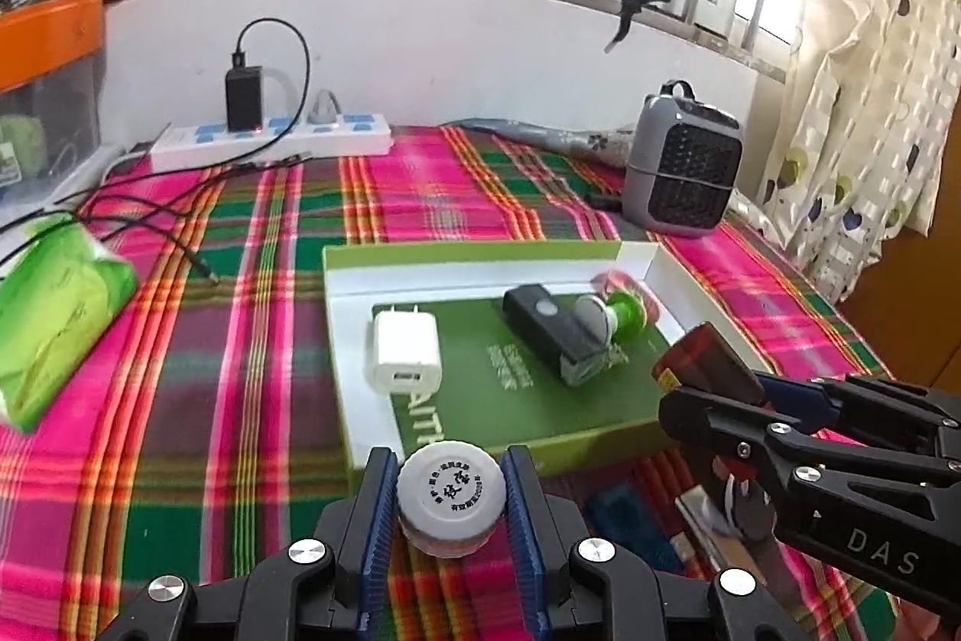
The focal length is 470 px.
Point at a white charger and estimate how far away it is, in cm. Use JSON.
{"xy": [406, 359], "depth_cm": 21.9}
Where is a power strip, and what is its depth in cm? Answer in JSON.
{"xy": [359, 135], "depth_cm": 43.7}
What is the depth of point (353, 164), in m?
0.432
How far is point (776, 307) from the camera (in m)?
0.352
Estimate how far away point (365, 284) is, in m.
0.279
